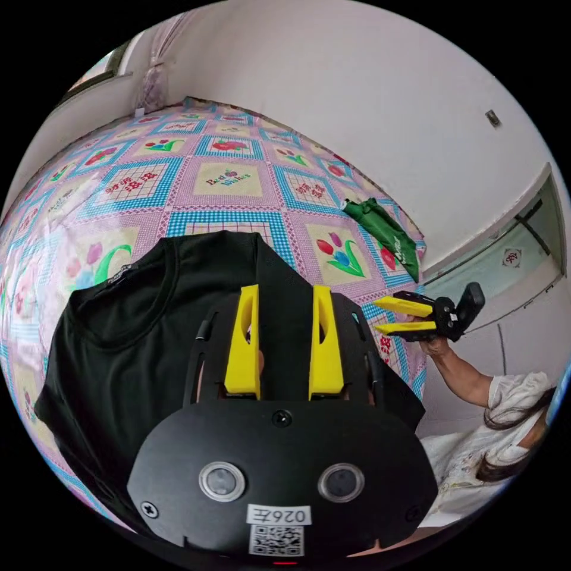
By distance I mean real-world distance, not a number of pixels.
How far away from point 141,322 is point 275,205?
39.7cm

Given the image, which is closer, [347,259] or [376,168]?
[347,259]

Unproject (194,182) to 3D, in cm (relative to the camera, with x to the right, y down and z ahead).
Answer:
(-24.1, -28.2, 34.3)

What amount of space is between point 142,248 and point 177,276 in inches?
3.97

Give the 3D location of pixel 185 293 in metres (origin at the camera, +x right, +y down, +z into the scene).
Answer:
(-0.160, 0.004, 0.235)

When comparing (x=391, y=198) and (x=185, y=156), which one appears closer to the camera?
(x=185, y=156)

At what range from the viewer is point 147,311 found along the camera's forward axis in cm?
19.6

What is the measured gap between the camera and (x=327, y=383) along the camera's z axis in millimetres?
64

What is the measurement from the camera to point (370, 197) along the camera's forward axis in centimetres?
75.8

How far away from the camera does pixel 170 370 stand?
181 mm

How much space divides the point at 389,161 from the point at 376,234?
0.59 metres

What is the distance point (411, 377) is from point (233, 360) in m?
0.54

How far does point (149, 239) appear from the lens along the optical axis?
0.24 metres

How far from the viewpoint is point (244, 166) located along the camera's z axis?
0.45 m

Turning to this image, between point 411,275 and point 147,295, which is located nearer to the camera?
point 147,295

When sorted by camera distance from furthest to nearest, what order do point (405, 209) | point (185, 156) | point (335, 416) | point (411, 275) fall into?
point (405, 209) → point (411, 275) → point (185, 156) → point (335, 416)

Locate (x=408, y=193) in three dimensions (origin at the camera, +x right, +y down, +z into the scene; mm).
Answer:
(736, -595, 756)

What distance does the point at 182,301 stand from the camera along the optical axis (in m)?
0.23

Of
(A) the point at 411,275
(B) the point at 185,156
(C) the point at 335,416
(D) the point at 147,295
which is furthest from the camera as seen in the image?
(A) the point at 411,275

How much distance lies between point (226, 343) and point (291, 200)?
47.5 centimetres

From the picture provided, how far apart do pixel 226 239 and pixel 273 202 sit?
199 mm

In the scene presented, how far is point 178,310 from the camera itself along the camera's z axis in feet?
0.72

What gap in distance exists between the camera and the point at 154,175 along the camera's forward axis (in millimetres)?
302
